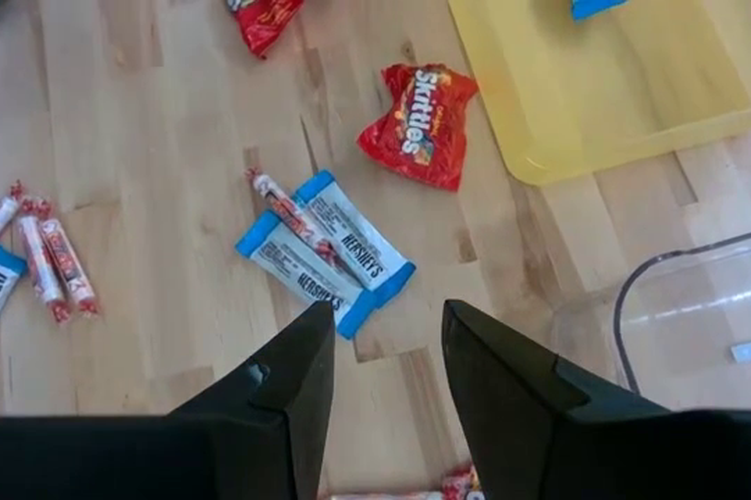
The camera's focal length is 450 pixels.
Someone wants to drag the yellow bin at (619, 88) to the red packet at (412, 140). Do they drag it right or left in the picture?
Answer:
left
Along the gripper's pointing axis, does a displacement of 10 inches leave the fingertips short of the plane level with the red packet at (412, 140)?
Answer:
no
